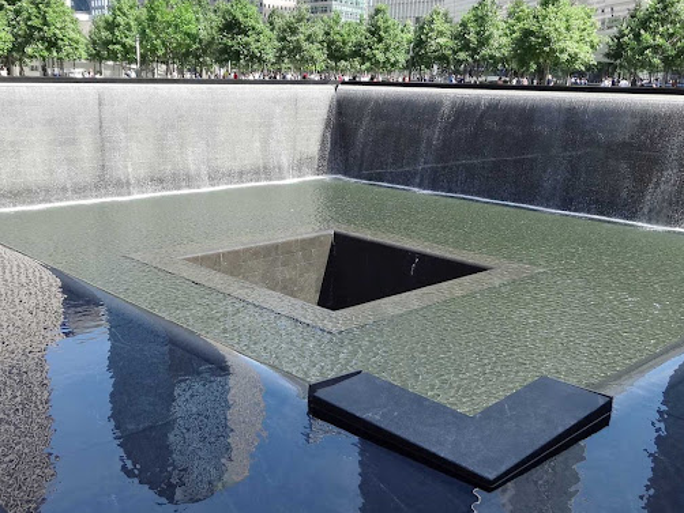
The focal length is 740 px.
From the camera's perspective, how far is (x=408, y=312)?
21.5 feet

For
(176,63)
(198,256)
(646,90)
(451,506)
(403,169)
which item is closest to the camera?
(451,506)

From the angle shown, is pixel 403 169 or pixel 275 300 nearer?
pixel 275 300

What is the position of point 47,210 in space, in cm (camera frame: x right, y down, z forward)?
(-471, -74, 1150)

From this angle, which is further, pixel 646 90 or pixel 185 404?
pixel 646 90

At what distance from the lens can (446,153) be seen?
14.3m

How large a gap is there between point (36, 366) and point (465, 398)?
2757mm

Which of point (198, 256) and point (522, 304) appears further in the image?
point (198, 256)

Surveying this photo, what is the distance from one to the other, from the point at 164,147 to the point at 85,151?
1.57 m

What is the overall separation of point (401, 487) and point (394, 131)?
13.5 meters

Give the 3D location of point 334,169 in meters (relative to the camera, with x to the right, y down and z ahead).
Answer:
(-0.18, -1.97, 16.82)

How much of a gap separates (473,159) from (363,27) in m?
30.9

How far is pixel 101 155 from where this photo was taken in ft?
41.7

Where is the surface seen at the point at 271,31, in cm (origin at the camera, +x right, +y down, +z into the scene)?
(-387, -1232, 4057)

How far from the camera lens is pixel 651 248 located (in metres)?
9.83

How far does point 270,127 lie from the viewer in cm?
1548

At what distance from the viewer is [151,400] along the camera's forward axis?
2.70 metres

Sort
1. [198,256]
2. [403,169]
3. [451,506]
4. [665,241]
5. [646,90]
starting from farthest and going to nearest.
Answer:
[403,169] > [646,90] > [665,241] > [198,256] > [451,506]

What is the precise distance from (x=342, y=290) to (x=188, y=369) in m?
6.69

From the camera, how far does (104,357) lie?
3.07 metres

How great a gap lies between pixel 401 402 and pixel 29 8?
120 ft

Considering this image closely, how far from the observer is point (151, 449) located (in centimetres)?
235

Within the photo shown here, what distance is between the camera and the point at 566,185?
12.6 metres
